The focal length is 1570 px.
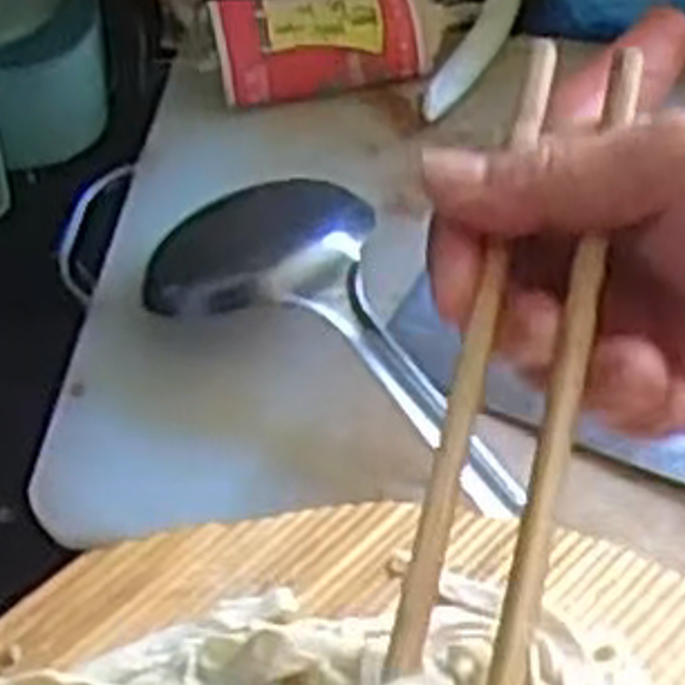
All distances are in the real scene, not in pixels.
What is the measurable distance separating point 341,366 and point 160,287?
88mm

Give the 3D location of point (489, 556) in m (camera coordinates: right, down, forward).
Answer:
(0.042, 0.062, 0.453)

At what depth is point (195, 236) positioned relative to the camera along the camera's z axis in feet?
2.357

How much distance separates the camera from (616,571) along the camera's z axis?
0.438 metres

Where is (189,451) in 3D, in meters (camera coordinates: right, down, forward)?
(-0.065, 0.046, 0.672)

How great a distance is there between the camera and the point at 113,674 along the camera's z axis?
0.417 metres

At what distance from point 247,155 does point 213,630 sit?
1.278 feet

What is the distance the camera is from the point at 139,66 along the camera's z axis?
3.113ft

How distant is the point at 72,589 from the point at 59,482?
222 mm

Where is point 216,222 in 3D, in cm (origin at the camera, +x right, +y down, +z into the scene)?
(-5.7, -5.5, 71.9)

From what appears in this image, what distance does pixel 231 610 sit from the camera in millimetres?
438

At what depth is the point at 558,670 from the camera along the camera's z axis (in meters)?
0.395

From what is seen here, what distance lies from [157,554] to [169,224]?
12.36 inches

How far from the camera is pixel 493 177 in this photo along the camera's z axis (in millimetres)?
347

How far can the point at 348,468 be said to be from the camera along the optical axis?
0.668m

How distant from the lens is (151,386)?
0.709m
